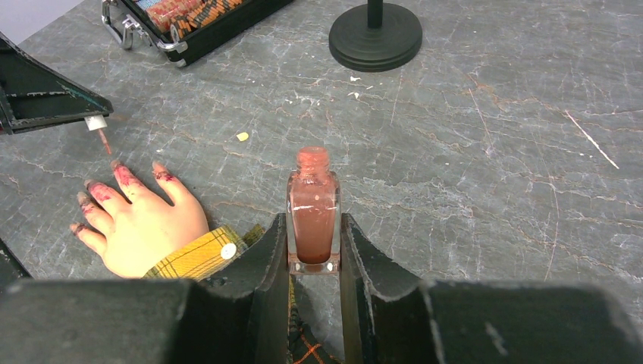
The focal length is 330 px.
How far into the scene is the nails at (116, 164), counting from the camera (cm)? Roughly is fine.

Estimated at 34cm.

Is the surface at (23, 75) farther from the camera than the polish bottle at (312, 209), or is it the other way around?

The surface at (23, 75) is the farther one.

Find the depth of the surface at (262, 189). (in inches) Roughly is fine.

The depth is 12in.

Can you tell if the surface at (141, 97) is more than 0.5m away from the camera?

no

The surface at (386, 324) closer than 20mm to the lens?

no

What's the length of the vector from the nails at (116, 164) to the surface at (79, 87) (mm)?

Somewhere around 80mm.

